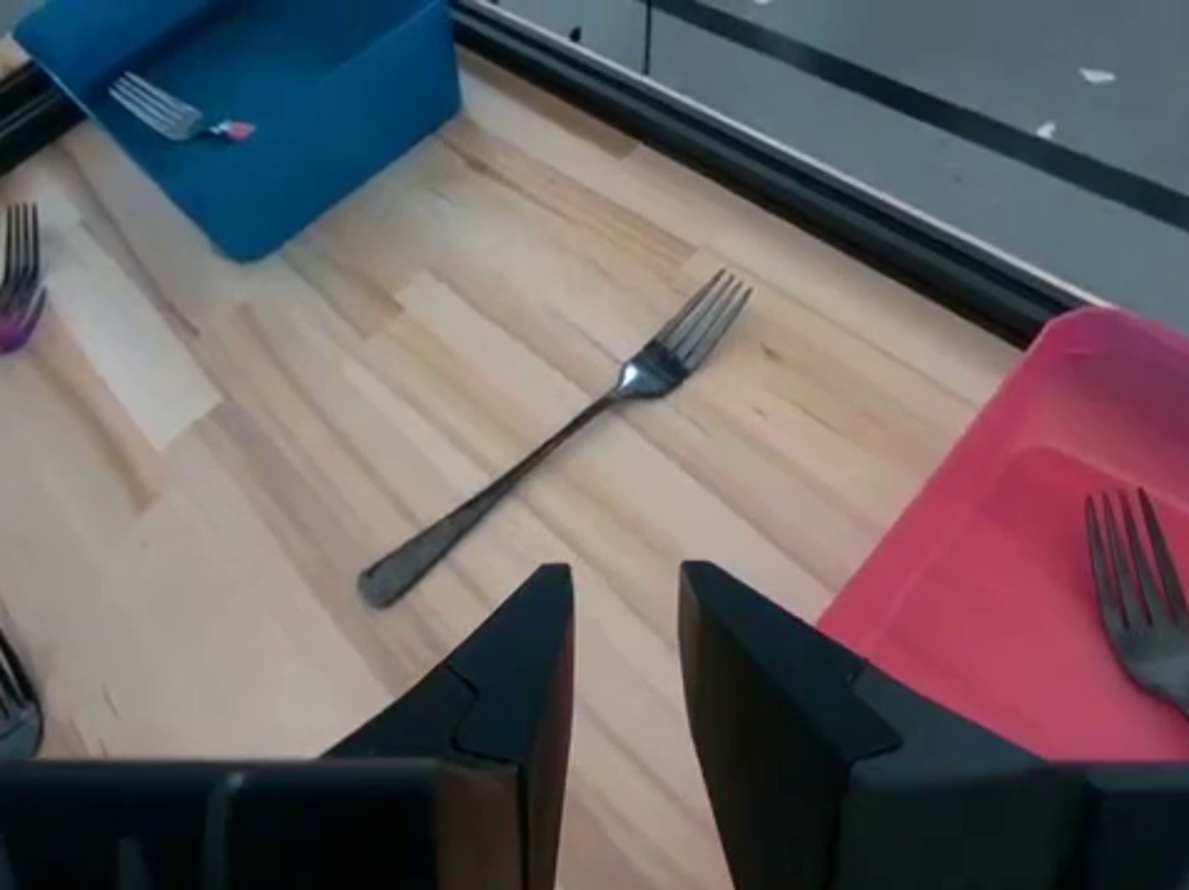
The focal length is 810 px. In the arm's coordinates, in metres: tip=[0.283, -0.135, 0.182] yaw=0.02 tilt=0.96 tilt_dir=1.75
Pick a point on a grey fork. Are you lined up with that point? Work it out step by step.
Grey fork: pixel (1145, 612)
Going straight down, the gripper lands at: (720, 820)
Error right in the picture ~ 0.144 m
Error up in the picture ~ 0.056 m
Picture right, in the arm's axes = (cos(yaw), sin(yaw)) = (cos(0.02), sin(0.02)) = (1.000, 0.020)
Picture up, in the arm's axes = (-sin(yaw), cos(yaw)) = (-0.020, 1.000)
Move = error right * picture right + error up * picture up = 0.144 * (1.000, 0.020) + 0.056 * (-0.020, 1.000) = (0.143, 0.059) m
New position = tip + move = (0.283, -0.135) + (0.143, 0.059) = (0.426, -0.076) m
Distance to move = sqrt(0.143**2 + 0.059**2) = 0.155 m
Lined up (within 0.02 m)? 0.155 >= 0.02, so no
